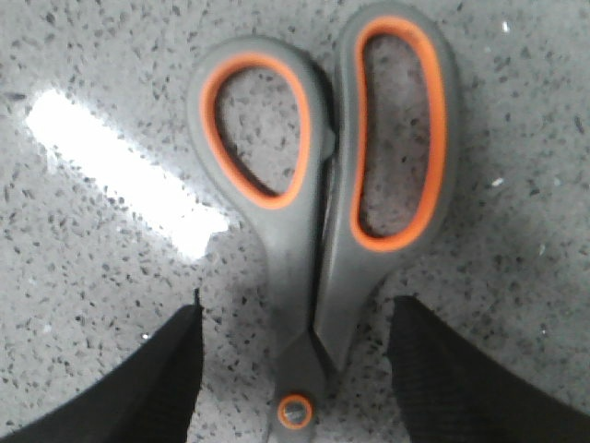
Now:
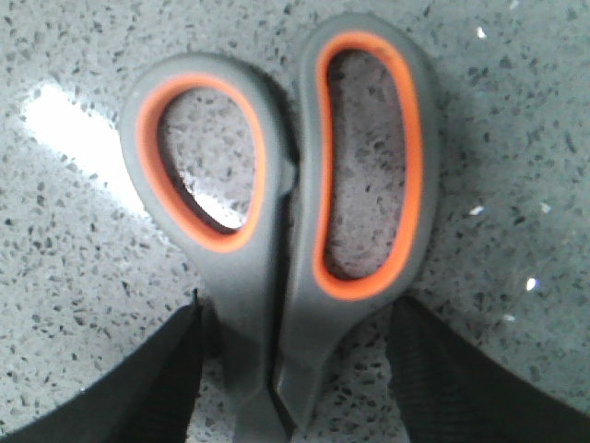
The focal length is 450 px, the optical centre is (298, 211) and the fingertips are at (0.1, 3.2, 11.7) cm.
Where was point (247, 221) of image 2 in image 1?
[294, 182]
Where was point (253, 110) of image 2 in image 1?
[300, 85]
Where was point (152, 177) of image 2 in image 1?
[213, 143]
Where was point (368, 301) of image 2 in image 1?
[397, 252]
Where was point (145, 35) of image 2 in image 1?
[217, 19]
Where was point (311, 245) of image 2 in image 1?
[348, 203]
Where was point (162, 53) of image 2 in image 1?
[230, 34]
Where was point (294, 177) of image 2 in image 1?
[334, 143]
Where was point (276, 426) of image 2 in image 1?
[317, 369]
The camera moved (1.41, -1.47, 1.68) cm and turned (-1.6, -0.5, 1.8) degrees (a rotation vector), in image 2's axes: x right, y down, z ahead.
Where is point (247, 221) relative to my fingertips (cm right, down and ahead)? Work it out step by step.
Same point in image 1: (294, 182)
Lens distortion: small
With the camera's turn undone = (294, 182) rotated by (1.6, 0.5, -1.8) degrees = (297, 169)
Parallax in y = 169 - 221 = -52 px
Pixels from centre = 169 - 211 = -42 px
Depth = (focal length * move down - pixels from centre * move ahead) / parallax = (450 * (-1.47) - (-42) * 1.68) / (-52) = (-661.5 - (-70.56)) / (-52) = -590.94 / (-52) = 11.4 cm
Right of the camera = (x - centre x) * depth / focal length = (247 - 298) * 11.4 / 450 = -1.3 cm
Down from the camera = (y - centre y) * depth / focal length = (221 - 211) * 11.4 / 450 = 0.3 cm
From the fingertips = (right, down, depth) - fingertips = (-1.3, 0.3, 11.4) - (0.1, 3.2, 11.7) = (-1.4, -2.9, -0.3) cm
Would the fingertips close on that exact spot? no
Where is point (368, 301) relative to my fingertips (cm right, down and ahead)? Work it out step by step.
Same point in image 1: (397, 252)
Lens distortion: small
With the camera's turn undone = (397, 252) rotated by (1.6, 0.5, -1.8) degrees = (402, 236)
Parallax in y = 236 - 301 = -65 px
Pixels from centre = 236 - 211 = 25 px
Depth = (focal length * move down - pixels from centre * move ahead) / parallax = (450 * (-1.47) - 25 * 1.68) / (-65) = (-661.5 - 42) / (-65) = -703.5 / (-65) = 10.8 cm
Right of the camera = (x - centre x) * depth / focal length = (368 - 298) * 10.8 / 450 = 1.7 cm
Down from the camera = (y - centre y) * depth / focal length = (301 - 211) * 10.8 / 450 = 2.2 cm
From the fingertips = (right, down, depth) - fingertips = (1.7, 2.2, 10.8) - (0.1, 3.2, 11.7) = (1.6, -1.0, -0.9) cm
Would the fingertips close on that exact spot? maybe
